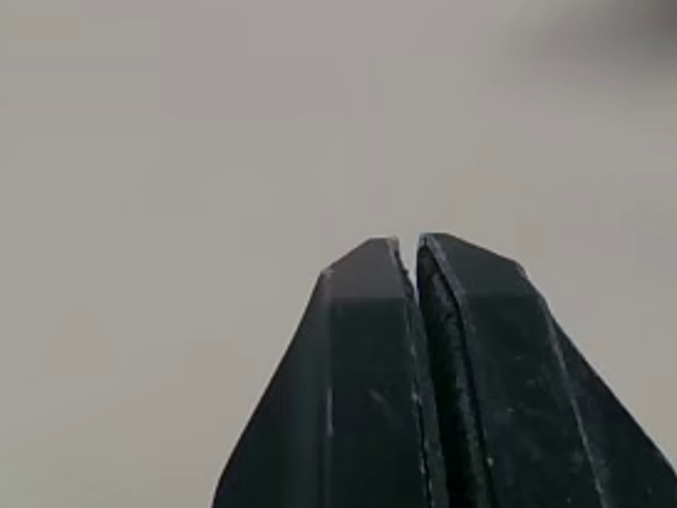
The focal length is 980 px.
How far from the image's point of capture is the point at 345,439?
0.066 m

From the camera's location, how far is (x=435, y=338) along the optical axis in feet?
0.257

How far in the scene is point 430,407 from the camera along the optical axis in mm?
72

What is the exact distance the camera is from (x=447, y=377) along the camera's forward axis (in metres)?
0.073

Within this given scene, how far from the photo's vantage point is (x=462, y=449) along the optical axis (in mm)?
67

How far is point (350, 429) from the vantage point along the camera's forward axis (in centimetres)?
6.7

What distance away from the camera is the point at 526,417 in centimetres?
6.8

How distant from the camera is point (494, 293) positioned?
79 mm
